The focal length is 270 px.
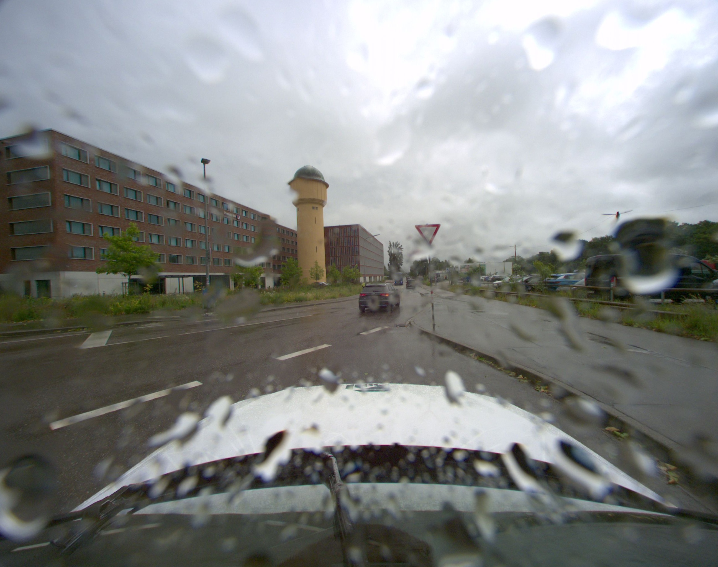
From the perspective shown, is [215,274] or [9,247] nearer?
[9,247]

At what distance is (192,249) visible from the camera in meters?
49.5

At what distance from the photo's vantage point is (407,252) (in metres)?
8.88

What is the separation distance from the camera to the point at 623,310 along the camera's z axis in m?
7.76

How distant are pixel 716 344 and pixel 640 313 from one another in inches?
97.1

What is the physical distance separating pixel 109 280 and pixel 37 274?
246 inches

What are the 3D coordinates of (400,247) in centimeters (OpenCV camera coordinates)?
(122, -115, 896)

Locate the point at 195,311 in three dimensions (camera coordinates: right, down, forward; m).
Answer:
(-9.98, 1.70, 15.89)

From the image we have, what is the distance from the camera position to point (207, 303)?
1586 centimetres

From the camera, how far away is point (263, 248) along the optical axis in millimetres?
72098

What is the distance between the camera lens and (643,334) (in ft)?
18.8

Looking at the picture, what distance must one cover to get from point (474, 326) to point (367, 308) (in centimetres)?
628

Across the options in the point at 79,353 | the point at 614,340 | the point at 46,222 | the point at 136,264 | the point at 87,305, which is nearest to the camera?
the point at 614,340

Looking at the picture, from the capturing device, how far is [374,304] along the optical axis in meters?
13.1

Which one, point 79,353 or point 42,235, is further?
point 42,235

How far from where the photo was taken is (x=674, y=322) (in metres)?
5.97

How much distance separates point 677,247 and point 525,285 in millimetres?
17952

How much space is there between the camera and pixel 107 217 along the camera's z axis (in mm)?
36004

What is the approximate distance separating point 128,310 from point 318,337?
13.3 meters

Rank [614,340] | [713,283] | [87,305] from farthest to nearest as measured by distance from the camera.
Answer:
[87,305] > [713,283] > [614,340]

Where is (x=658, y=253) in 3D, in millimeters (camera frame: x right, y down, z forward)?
(13696, -1303, 12494)

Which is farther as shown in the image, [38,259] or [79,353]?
[38,259]

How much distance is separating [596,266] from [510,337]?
11.6m
